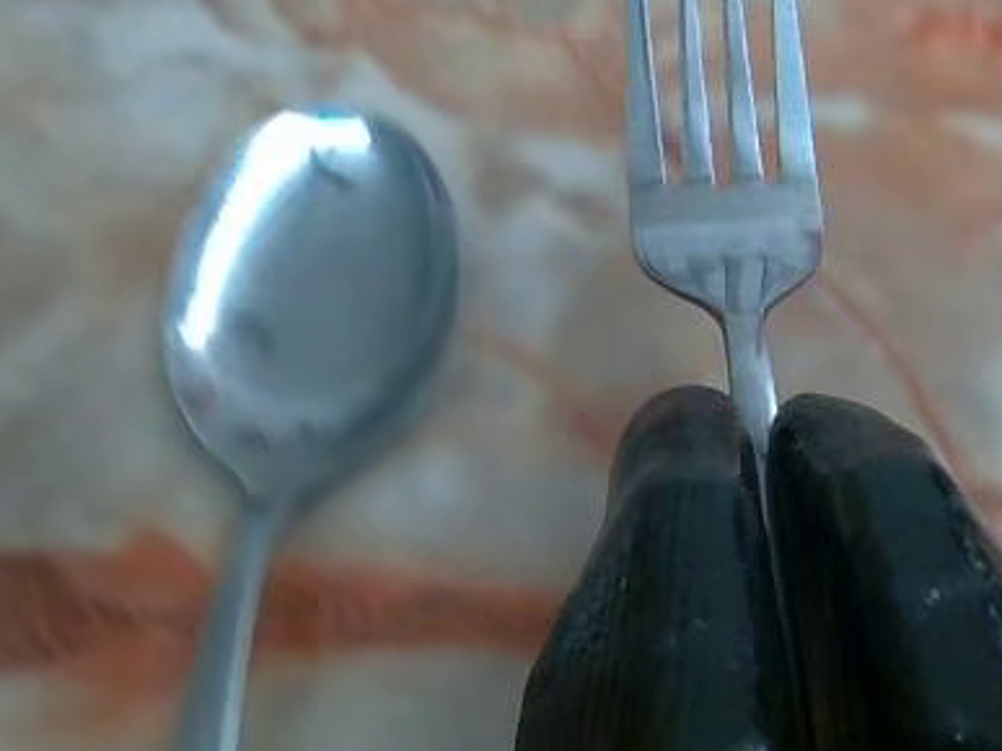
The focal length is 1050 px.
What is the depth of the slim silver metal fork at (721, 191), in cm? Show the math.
Physical size ~ 2.4 cm
Edge pixels: (630, 202), (815, 180)
Size in the image = sqrt((815 - 630)**2 + (202 - 180)**2) = 186 px
Depth = focal length * physical size / size in the image = 1050 * 2.4 / 186 = 13.5 cm
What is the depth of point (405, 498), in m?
0.126
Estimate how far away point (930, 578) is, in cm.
6.5
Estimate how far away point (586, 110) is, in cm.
17.3
